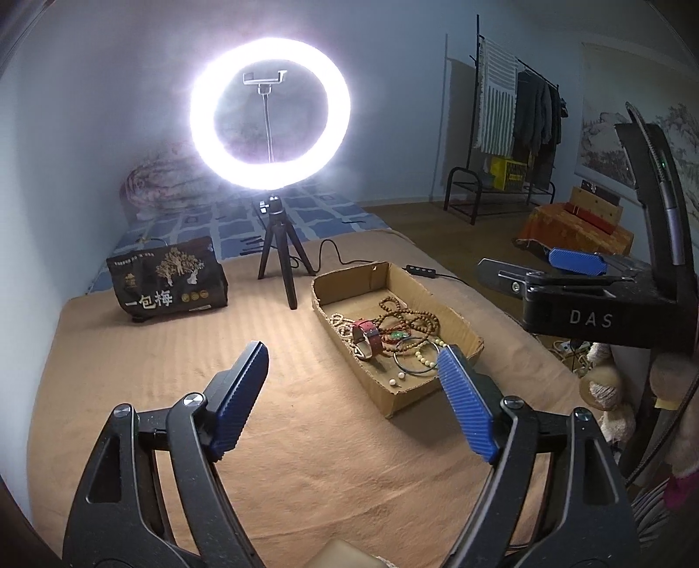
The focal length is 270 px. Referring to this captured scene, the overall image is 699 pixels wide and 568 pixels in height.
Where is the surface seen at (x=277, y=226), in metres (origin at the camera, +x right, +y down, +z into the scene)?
(-0.130, -0.089, 0.469)

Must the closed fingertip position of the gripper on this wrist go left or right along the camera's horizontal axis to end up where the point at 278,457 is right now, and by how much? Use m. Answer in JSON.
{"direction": "left", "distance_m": 0.084}

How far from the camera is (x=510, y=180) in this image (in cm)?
189.3

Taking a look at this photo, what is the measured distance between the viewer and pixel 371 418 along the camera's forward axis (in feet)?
1.011

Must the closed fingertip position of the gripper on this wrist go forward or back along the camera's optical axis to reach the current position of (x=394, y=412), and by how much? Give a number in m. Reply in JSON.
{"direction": "forward", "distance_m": 0.168}

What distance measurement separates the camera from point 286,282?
1.618 ft

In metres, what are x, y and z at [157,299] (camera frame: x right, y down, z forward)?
(-0.365, 0.046, 0.415)

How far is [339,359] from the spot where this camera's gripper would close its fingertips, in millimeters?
277

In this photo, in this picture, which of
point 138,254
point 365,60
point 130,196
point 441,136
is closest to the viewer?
point 138,254

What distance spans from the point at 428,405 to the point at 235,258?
0.552 m

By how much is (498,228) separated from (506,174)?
19.80 inches

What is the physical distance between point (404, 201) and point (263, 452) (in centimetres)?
215.9

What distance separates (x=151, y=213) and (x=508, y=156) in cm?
253.8

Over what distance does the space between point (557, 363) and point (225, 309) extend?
639mm

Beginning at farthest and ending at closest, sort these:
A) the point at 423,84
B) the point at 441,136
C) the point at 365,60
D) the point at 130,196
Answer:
the point at 441,136 > the point at 423,84 > the point at 365,60 > the point at 130,196

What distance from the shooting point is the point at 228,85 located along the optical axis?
1.025 feet

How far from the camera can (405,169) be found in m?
2.019

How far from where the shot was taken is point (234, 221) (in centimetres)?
89.7

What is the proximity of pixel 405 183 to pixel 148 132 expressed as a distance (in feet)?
6.164

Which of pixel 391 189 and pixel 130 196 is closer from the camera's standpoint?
pixel 130 196

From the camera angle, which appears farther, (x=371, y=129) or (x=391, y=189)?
(x=391, y=189)

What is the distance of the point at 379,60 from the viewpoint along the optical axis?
1444mm

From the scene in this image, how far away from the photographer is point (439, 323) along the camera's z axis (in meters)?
0.423

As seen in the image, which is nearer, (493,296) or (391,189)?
(493,296)

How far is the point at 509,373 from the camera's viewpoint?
0.360m

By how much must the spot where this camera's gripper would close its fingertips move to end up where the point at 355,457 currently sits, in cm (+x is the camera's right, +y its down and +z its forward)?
(0.6, 17.6, 13.1)

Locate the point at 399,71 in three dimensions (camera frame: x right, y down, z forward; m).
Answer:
(0.360, -1.497, 1.537)
